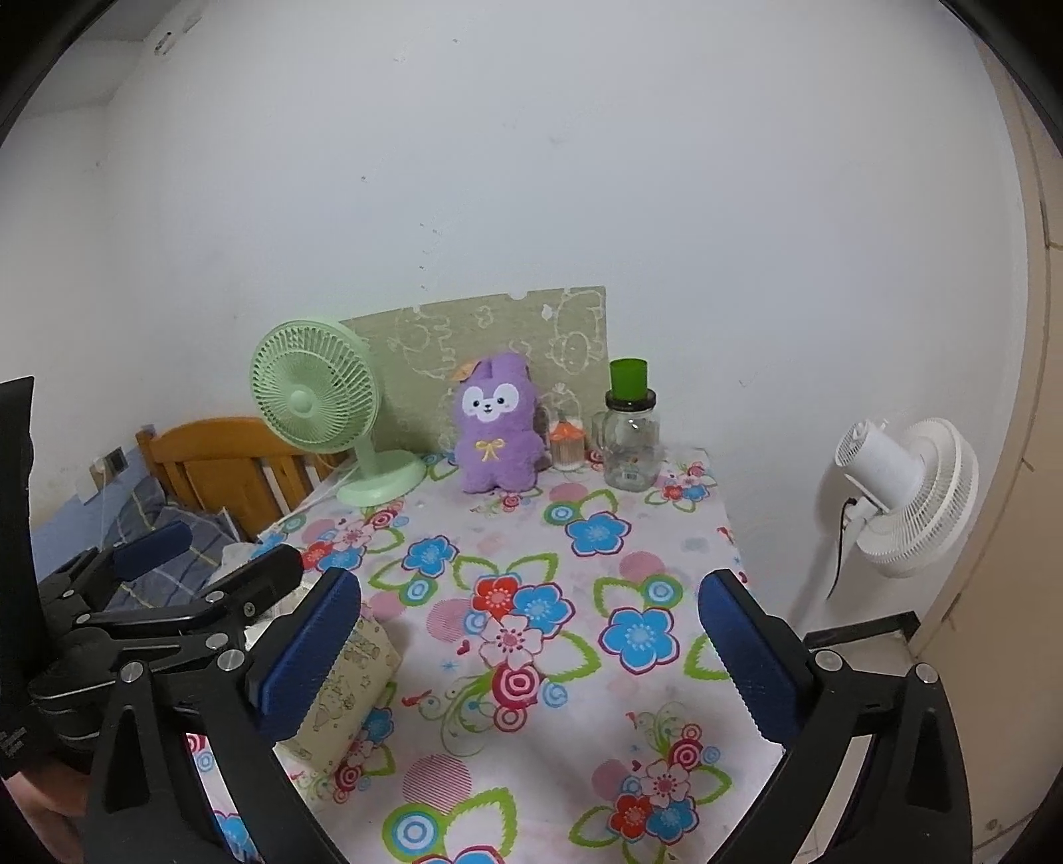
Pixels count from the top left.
To move the purple plush toy onto the spot of the green fan by the shortest path, which way does it go in the image, left or right? left
Does moving the green fan to the image centre require decreasing its x-coordinate? no
